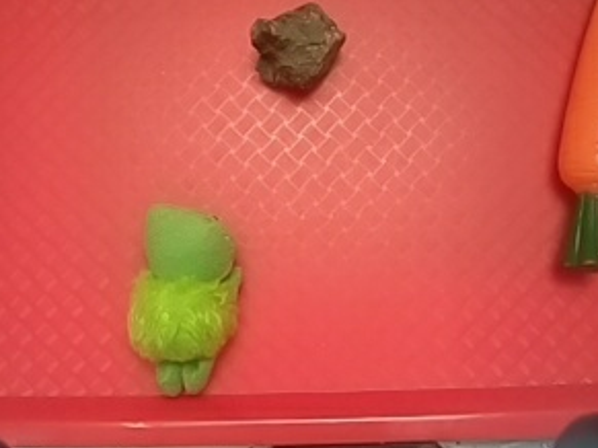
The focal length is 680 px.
1. depth of pixel (54, 202)
No need to be exact. Tell me briefly.
29 cm from the camera.
2. Report the depth value at pixel (537, 227). No need to be exact. Tell me briefly.
Its depth is about 29 cm.
3. Work out how far pixel (383, 60) is from the camera's viewpoint. No need to be exact. Tell me briefly.
30 cm.
4. i need the depth for pixel (432, 381)
No need to be exact. Tell me briefly.
Roughly 29 cm from the viewpoint.
